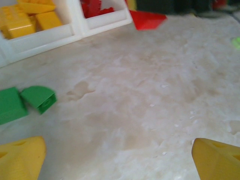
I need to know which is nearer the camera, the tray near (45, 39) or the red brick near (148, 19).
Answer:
red brick
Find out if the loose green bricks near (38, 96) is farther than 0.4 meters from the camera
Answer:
no
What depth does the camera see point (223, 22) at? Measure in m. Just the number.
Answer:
0.471
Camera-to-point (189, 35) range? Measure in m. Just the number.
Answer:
0.393
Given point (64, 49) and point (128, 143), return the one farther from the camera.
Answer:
point (64, 49)
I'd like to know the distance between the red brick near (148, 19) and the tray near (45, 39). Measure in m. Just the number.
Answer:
0.162
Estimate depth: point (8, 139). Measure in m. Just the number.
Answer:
0.189
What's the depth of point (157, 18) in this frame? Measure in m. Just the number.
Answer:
0.143
